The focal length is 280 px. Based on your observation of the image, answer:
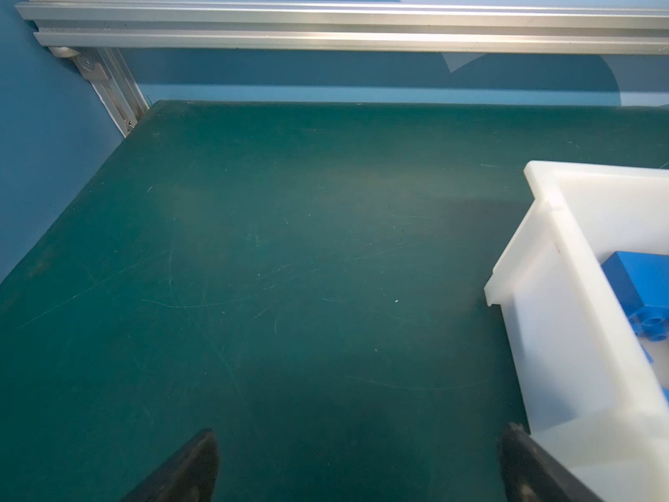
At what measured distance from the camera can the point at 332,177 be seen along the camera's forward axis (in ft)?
0.891

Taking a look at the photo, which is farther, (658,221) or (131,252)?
(131,252)

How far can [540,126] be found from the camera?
31.3cm

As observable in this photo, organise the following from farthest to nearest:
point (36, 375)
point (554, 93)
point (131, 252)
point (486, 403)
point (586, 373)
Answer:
point (554, 93), point (131, 252), point (36, 375), point (486, 403), point (586, 373)

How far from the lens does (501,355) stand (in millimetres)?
159

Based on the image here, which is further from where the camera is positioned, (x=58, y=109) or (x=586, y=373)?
(x=58, y=109)

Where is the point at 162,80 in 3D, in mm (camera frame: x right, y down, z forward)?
(-208, -194, 375)

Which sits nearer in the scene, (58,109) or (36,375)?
(36,375)

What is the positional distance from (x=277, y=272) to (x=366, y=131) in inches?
7.65

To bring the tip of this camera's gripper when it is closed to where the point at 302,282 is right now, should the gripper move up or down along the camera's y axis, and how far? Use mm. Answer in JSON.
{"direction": "up", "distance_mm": 35}

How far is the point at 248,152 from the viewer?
0.995ft

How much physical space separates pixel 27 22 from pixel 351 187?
336 millimetres

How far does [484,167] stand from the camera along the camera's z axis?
27.1 cm

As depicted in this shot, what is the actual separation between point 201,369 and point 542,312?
0.188 metres

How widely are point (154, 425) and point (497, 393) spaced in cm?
18.7

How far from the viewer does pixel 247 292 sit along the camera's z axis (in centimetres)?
19.9

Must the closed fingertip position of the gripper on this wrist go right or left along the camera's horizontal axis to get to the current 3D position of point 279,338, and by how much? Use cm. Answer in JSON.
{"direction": "left", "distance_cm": 4.1}

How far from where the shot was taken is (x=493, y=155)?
0.925 feet

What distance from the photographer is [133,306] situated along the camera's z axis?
0.198 metres

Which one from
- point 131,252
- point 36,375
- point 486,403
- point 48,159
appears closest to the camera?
point 486,403

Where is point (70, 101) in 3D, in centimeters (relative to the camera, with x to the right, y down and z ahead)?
(-27.9, -14.8, 33.3)

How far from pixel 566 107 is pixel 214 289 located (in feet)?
1.445

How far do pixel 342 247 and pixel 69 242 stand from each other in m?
0.213

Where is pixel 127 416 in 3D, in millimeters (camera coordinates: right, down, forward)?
(-111, 83, 156)

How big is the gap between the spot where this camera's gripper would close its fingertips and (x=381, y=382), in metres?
0.070

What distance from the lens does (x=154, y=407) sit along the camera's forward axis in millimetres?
158

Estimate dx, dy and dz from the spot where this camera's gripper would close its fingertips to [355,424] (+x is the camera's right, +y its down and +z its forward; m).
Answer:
(0.005, 0.030, 0.053)
